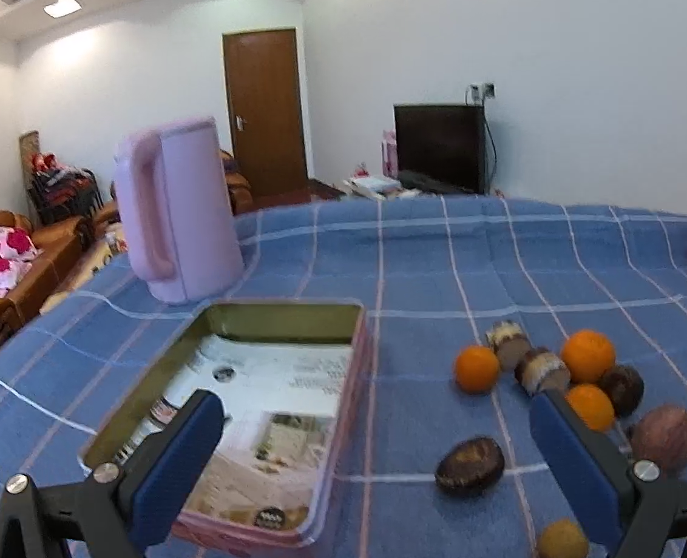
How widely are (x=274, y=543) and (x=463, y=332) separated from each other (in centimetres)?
24.7

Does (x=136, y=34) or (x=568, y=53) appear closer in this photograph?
(x=568, y=53)

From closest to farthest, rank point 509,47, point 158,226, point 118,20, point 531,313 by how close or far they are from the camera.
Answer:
1. point 531,313
2. point 158,226
3. point 509,47
4. point 118,20

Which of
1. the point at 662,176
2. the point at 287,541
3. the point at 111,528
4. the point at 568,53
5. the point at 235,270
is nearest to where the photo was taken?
the point at 111,528

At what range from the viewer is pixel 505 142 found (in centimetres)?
156.7

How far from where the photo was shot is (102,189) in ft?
11.496

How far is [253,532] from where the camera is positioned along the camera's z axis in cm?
13.1

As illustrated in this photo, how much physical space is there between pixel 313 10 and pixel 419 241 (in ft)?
13.487

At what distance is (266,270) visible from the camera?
1.596 feet

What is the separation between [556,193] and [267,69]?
3.703m

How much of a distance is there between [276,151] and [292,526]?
14.659 feet

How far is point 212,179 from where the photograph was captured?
41.7cm

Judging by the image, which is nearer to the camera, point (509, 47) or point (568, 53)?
point (568, 53)

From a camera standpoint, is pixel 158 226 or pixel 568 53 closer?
pixel 158 226

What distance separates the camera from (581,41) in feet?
3.230

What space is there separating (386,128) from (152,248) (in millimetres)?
2553

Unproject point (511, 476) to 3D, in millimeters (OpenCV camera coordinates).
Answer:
(98, 118, 182)

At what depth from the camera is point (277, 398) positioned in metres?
0.269

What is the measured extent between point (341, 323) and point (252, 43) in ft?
14.624

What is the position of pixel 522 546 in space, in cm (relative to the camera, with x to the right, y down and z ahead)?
(8.9, 13.9, 13.9)

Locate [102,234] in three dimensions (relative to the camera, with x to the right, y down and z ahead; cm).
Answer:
(-217.6, -40.6, 281.1)

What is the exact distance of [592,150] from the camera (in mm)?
1126

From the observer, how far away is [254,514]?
0.178 m
